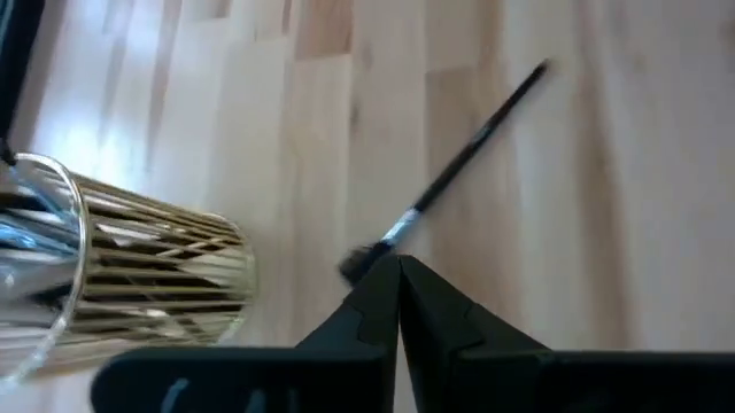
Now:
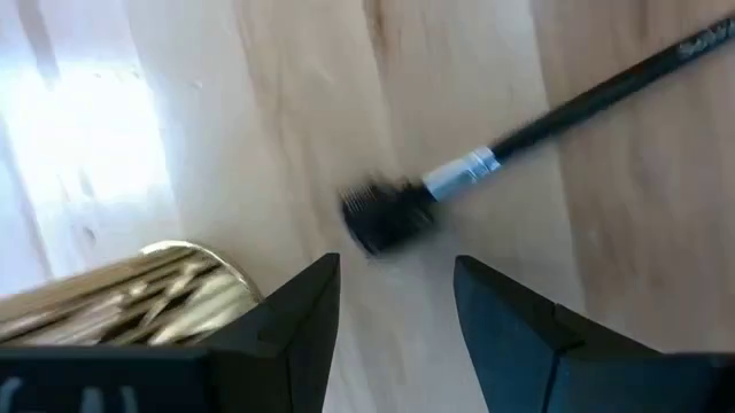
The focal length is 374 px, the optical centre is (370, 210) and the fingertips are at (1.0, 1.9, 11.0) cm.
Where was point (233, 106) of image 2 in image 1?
[268, 146]
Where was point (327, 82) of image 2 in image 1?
[322, 143]
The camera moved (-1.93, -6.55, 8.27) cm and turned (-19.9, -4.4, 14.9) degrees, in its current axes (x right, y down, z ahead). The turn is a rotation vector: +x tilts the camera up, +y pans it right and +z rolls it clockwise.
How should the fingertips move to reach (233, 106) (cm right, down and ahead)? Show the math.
In image 1: (268, 146)
Lens distortion: small
Corrected for the turn = (268, 146) rotated by (19.9, 4.4, -14.9) degrees = (256, 32)
Parallax in y = 32 - 106 = -74 px
Pixels from centre = 32 - 210 = -178 px
Depth = (focal length · move down - pixels from centre · move ahead) / parallax = (374 · (-6.55) - (-178) · 8.27) / (-74) = (-2449.7 - (-1472.06)) / (-74) = -977.64 / (-74) = 13.2 cm
Right of the camera = (x - centre x) · depth / focal length = (233 - 370) · 13.2 / 374 = -4.8 cm
Down from the camera = (y - centre y) · depth / focal length = (106 - 210) · 13.2 / 374 = -3.7 cm
From the fingertips = (right, down, depth) - fingertips = (-4.8, -3.7, 13.2) - (1.0, 1.9, 11.0) = (-5.8, -5.6, 2.2) cm
Between the fingers? no
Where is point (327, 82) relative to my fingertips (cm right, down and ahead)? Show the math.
In image 1: (322, 143)
Lens distortion: small
Corrected for the turn = (322, 143) rotated by (19.9, 4.4, -14.9) degrees = (311, 10)
Parallax in y = 10 - 82 = -72 px
Pixels from centre = 10 - 210 = -200 px
Depth = (focal length · move down - pixels from centre · move ahead) / parallax = (374 · (-6.55) - (-200) · 8.27) / (-72) = (-2449.7 - (-1654)) / (-72) = -795.7 / (-72) = 11.1 cm
Right of the camera = (x - centre x) · depth / focal length = (327 - 370) · 11.1 / 374 = -1.3 cm
Down from the camera = (y - centre y) · depth / focal length = (82 - 210) · 11.1 / 374 = -3.8 cm
From the fingertips = (right, down, depth) - fingertips = (-1.3, -3.8, 11.1) - (1.0, 1.9, 11.0) = (-2.3, -5.7, 0.1) cm
Between the fingers? no
